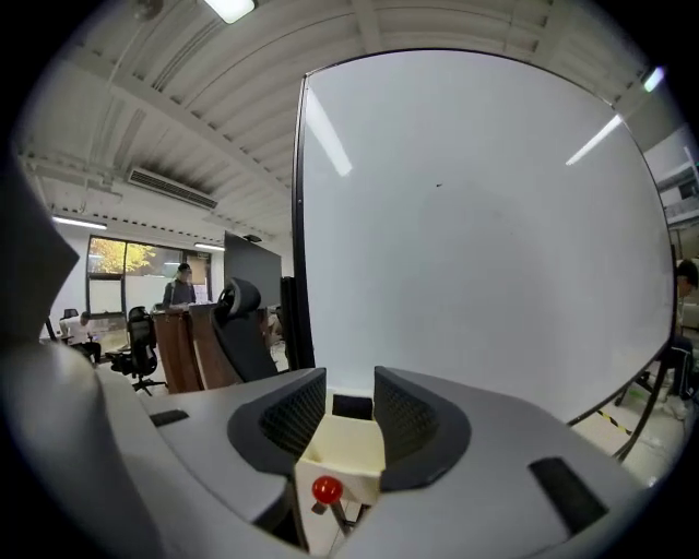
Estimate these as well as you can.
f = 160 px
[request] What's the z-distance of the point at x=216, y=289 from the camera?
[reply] roughly 324.0 centimeters
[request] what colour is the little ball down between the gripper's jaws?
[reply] the little ball is red.
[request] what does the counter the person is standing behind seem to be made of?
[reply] brown wood, it seems
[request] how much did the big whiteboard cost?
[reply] i can't tell what the whiteboard cost just from the photo.
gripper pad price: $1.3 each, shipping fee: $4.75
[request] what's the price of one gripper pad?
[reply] $1.3 each
